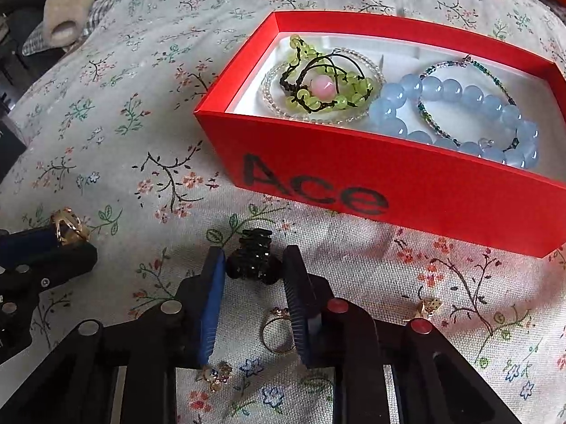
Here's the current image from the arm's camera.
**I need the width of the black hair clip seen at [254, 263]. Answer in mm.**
19 mm

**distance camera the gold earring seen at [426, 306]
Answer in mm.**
89 mm

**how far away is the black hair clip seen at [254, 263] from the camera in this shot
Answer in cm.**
11.2 cm

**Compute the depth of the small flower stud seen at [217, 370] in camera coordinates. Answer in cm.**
9.8 cm

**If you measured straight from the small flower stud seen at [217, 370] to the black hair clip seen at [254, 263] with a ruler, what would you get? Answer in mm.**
51 mm

